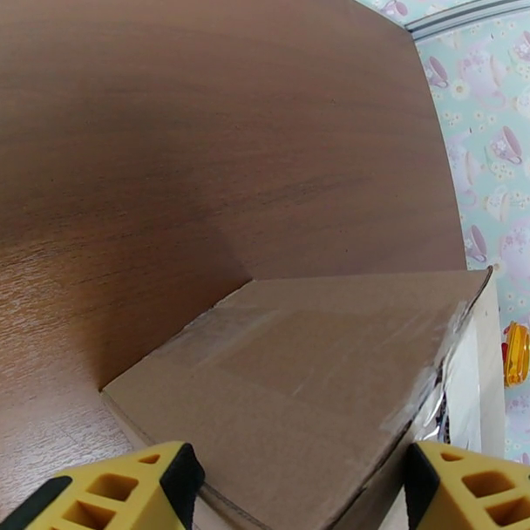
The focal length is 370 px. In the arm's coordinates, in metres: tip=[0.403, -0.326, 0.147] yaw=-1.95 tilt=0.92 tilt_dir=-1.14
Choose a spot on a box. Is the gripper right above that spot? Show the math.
Box: at (300, 387)
Going straight down, the gripper lands at: (311, 454)
Offset right in the image ≈ 0.014 m (measured in the arm's xy plane; from this camera angle, the point appears left of the landing spot)
Offset up in the image ≈ 0.015 m
Image right, in the arm's axes = (cos(yaw), sin(yaw)) = (cos(-1.95), sin(-1.95)) = (-0.370, -0.929)
Image up, in the arm's axes = (-sin(yaw), cos(yaw)) = (0.929, -0.370)
Move = offset right * image right + offset up * image up = 0.014 * (-0.370, -0.929) + 0.015 * (0.929, -0.370) = (0.009, -0.019) m
Target = tip + move = (0.403, -0.326) + (0.009, -0.019) = (0.412, -0.345) m
Distance to move = sqrt(0.009^2 + (-0.019)^2) = 0.021 m
Lined up (within 0.02 m)? 0.021 >= 0.02, so no
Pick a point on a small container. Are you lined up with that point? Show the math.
Small container: at (515, 349)
Going straight down, the gripper lands at: (311, 454)
Offset right in the image ≈ 0.438 m
Offset up in the image ≈ -0.004 m
Image right, in the arm's axes = (cos(yaw), sin(yaw)) = (cos(-1.95), sin(-1.95)) = (-0.370, -0.929)
Image up, in the arm's axes = (-sin(yaw), cos(yaw)) = (0.929, -0.370)
Move = offset right * image right + offset up * image up = 0.438 * (-0.370, -0.929) + (-0.004) * (0.929, -0.370) = (-0.166, -0.405) m
Target = tip + move = (0.403, -0.326) + (-0.166, -0.405) = (0.237, -0.731) m
Distance to move = sqrt((-0.166)^2 + (-0.405)^2) = 0.438 m
Lined up (within 0.02 m)? 0.438 >= 0.02, so no
